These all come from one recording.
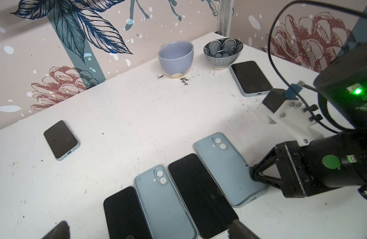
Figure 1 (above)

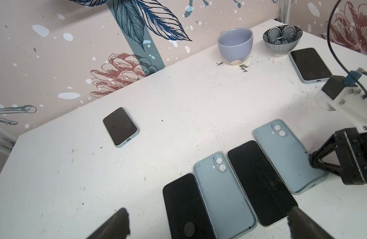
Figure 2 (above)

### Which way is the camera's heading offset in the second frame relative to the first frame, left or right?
left

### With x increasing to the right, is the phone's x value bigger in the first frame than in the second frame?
no

